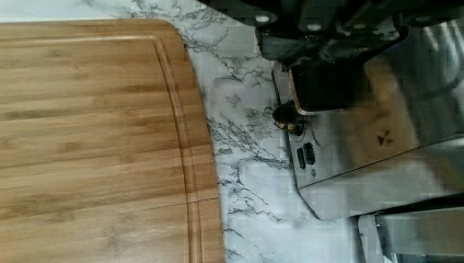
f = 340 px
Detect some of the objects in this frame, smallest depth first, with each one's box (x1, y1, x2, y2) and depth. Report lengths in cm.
- stainless steel toaster: [274, 21, 464, 219], 16.0 cm
- wooden cutting board: [0, 20, 223, 263], 26.3 cm

